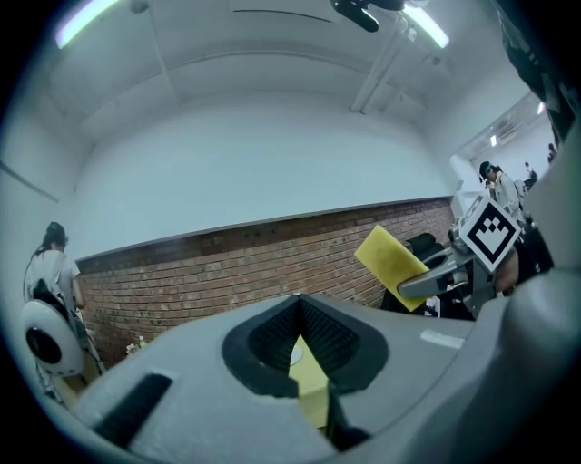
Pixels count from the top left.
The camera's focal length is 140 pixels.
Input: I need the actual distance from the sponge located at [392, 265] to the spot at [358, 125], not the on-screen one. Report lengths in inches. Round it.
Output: 71 in
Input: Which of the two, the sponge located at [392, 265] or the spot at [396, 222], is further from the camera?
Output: The spot at [396, 222]
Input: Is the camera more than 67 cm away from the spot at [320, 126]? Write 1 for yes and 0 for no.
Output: 1
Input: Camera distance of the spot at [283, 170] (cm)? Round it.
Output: 95 cm
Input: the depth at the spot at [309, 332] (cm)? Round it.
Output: 9 cm
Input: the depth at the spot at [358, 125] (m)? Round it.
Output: 1.29 m
